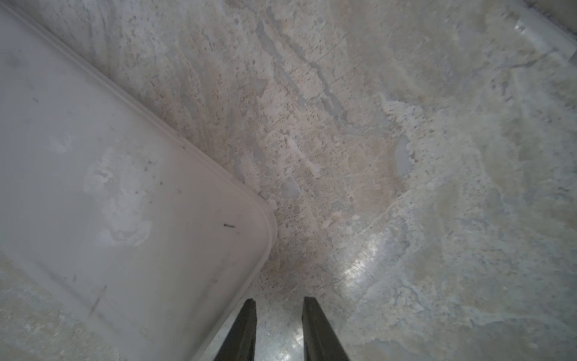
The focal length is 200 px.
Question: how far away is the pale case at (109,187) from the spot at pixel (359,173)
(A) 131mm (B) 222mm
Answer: (A) 131mm

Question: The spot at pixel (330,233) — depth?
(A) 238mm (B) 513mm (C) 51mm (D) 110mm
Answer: (D) 110mm

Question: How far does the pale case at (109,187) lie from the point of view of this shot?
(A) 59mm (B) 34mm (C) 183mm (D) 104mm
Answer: (D) 104mm

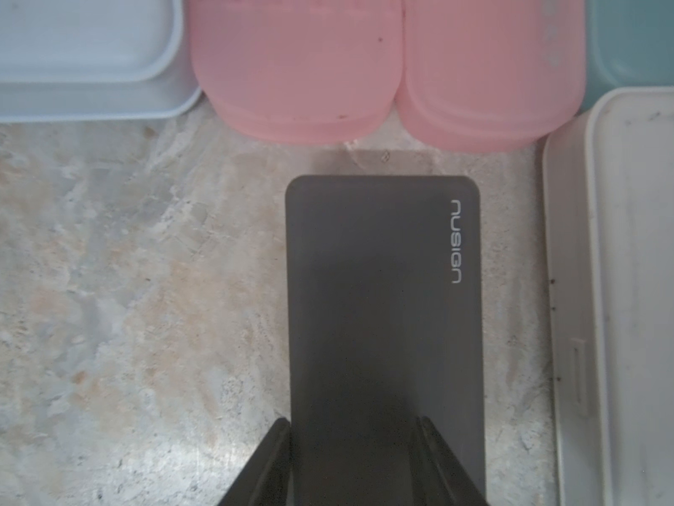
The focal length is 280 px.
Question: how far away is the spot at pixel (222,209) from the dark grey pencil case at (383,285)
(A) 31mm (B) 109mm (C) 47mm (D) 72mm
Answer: (D) 72mm

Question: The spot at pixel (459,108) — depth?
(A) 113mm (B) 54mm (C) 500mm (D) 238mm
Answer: (A) 113mm

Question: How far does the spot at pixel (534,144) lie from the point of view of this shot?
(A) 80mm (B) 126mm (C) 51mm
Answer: (B) 126mm

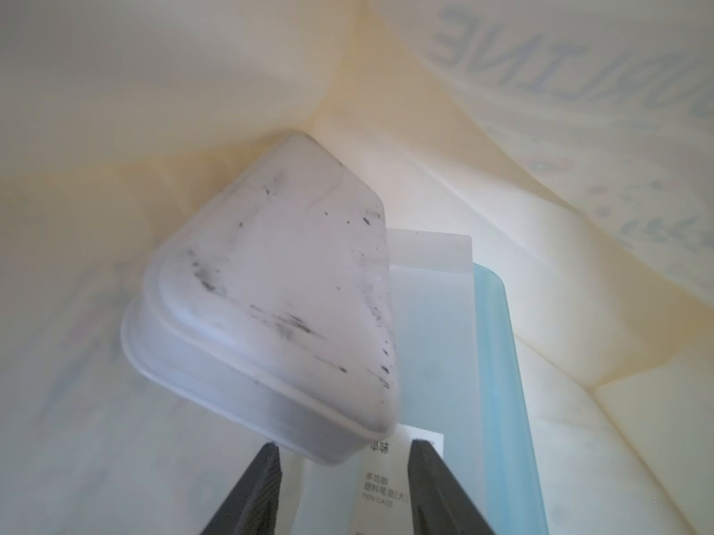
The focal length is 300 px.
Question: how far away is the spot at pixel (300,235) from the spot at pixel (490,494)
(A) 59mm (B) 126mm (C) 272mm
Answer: (B) 126mm

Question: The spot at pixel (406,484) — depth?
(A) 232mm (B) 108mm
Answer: (B) 108mm

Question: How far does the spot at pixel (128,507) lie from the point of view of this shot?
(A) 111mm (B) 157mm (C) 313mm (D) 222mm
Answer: (A) 111mm

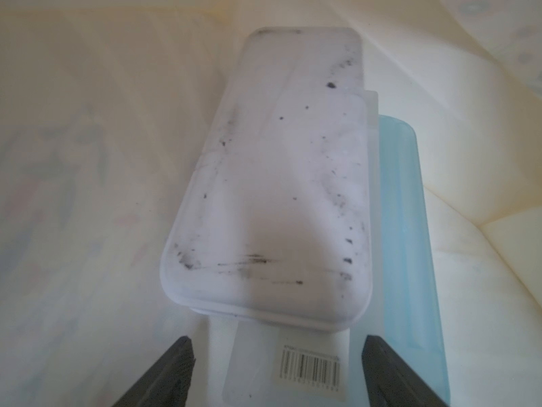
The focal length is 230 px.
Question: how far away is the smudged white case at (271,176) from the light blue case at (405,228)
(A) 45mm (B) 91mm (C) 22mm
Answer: (B) 91mm

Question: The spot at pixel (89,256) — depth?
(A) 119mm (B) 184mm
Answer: (A) 119mm

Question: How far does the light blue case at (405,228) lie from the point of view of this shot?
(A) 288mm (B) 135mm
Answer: (B) 135mm

